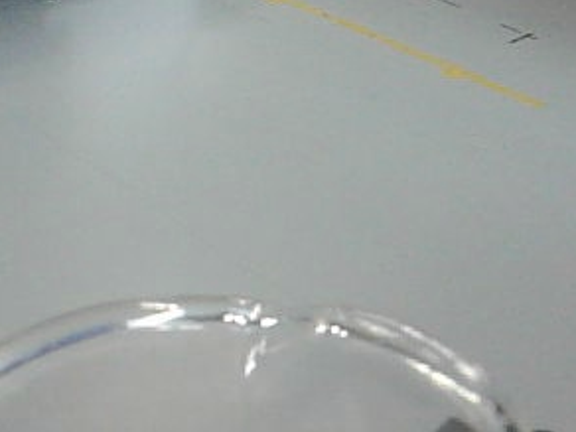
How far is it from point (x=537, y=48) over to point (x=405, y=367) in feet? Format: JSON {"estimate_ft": 10.0}
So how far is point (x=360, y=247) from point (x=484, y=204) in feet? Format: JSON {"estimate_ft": 1.2}
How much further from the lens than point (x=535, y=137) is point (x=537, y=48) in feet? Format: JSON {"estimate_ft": 1.7}
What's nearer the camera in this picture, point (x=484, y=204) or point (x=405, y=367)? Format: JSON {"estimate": "point (x=405, y=367)"}
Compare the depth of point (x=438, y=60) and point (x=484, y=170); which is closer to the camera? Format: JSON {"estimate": "point (x=484, y=170)"}
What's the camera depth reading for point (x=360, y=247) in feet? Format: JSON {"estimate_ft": 6.4}
